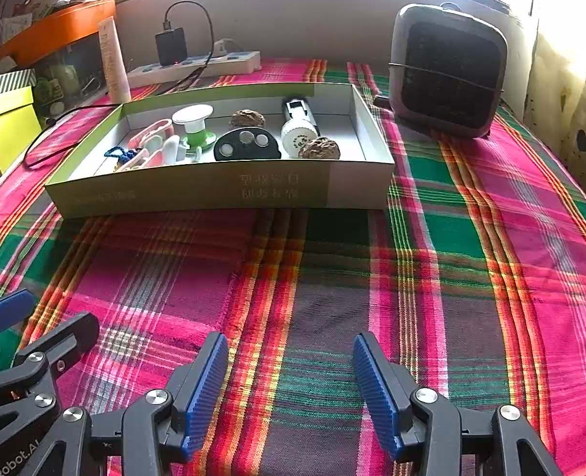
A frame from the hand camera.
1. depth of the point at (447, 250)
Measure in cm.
16.1 centimeters.
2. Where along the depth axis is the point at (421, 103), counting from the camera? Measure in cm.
25.6 centimeters.
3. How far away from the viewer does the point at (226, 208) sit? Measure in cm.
18.3 centimeters.
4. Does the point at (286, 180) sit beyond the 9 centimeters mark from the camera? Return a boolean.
True
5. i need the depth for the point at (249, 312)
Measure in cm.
13.6 centimeters.
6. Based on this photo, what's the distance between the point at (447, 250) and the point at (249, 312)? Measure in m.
0.119 meters.
